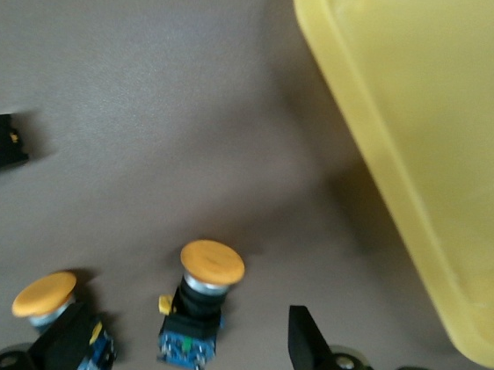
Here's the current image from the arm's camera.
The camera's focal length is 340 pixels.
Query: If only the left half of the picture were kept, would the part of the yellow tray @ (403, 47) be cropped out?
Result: yes
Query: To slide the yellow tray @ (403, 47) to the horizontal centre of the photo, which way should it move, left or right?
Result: left
